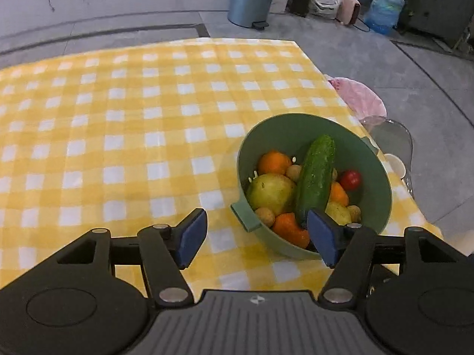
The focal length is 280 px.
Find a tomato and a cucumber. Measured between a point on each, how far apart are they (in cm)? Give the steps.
Tomato: at (350, 178), depth: about 35.5 cm
Cucumber: at (312, 190), depth: about 27.4 cm
Difference in the image plane: about 6.7 cm
Depth difference = 35.5 - 27.4 = 8.1 cm
Distance = sqrt(difference in the image plane^2 + depth difference^2) = sqrt(6.7^2 + 8.1^2) = 10.5 cm
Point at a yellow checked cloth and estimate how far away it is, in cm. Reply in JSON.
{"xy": [125, 139], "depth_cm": 37.3}
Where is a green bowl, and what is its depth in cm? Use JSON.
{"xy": [290, 134], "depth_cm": 37.5}
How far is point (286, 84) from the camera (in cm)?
53.6
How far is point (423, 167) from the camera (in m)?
1.09
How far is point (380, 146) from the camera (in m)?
0.76
